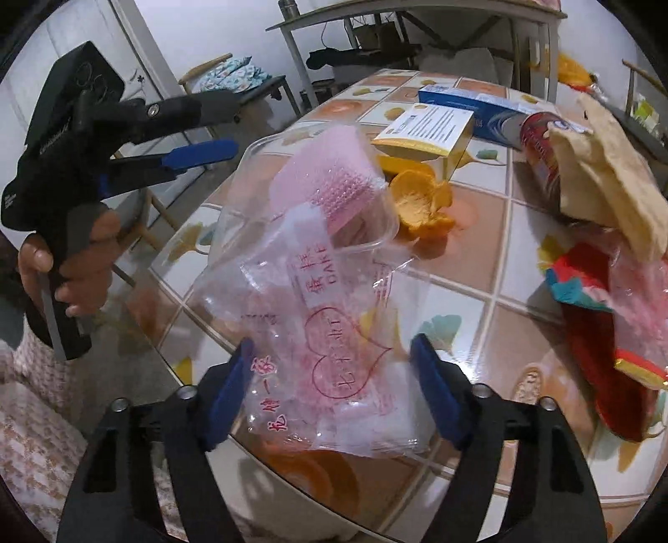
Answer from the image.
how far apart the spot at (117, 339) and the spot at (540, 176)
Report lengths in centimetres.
Just about 149.4 cm.
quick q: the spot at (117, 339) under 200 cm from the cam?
Yes
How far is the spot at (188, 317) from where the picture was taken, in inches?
Estimated at 6.9 in.
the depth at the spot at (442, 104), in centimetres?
It's 21.9 cm away.
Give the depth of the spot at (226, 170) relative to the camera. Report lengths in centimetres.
Maybe 143.7 cm.
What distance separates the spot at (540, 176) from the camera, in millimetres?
Close to 144 mm.
